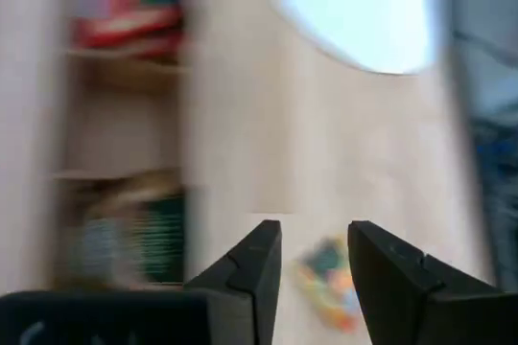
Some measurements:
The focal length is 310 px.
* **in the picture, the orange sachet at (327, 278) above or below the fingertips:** Below
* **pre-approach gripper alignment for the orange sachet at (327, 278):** Right: 2.8 cm, down: 13.4 cm
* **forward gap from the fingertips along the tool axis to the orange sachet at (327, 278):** 13.7 cm
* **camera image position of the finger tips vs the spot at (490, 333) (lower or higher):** Higher
